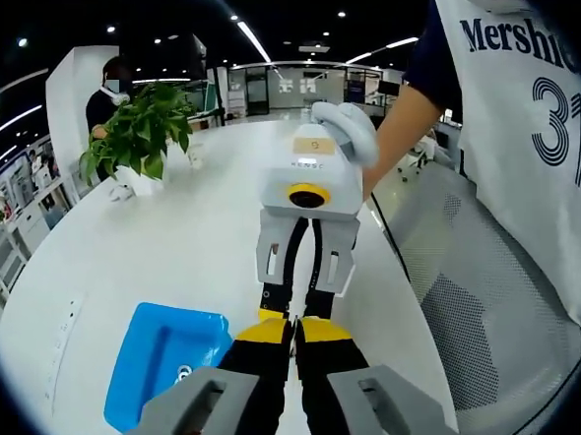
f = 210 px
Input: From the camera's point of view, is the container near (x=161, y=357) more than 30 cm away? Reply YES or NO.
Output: NO
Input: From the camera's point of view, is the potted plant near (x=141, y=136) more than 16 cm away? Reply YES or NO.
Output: YES
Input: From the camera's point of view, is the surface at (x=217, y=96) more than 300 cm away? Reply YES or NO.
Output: NO
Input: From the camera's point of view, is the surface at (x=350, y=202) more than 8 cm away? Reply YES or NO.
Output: YES
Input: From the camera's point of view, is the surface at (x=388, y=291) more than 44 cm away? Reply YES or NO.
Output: NO
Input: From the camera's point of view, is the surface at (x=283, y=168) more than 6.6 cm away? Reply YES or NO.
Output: YES
